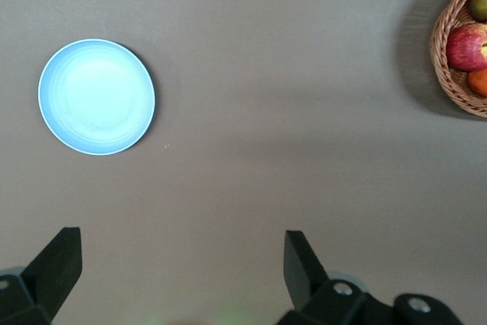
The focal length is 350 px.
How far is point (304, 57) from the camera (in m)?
0.595
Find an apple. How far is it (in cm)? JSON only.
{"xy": [466, 48], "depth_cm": 51.8}
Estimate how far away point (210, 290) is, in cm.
68.3
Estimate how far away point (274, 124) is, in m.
0.617
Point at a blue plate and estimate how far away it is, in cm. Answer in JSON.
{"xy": [96, 91], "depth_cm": 59.9}
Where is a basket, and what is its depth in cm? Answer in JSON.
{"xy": [454, 17], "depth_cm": 52.2}
